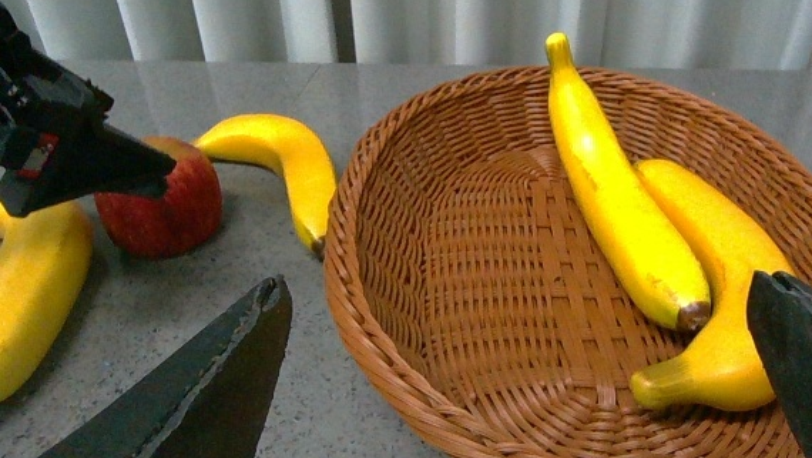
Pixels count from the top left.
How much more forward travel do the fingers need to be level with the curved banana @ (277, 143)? The curved banana @ (277, 143) is 28.2 cm ahead.
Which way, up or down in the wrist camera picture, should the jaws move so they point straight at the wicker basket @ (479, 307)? Shift down, then it points at the wicker basket.
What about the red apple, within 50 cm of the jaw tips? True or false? true
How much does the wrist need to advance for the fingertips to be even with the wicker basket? I'd say 14.4 cm.
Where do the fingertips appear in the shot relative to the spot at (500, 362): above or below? The fingertips appear above the spot at (500, 362) in the shot.
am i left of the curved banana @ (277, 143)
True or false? false
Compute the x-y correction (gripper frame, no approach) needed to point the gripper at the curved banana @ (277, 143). The gripper should go 13.8 cm left and 12.3 cm down.
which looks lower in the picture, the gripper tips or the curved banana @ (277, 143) In the picture, the gripper tips appear lower than the curved banana @ (277, 143).
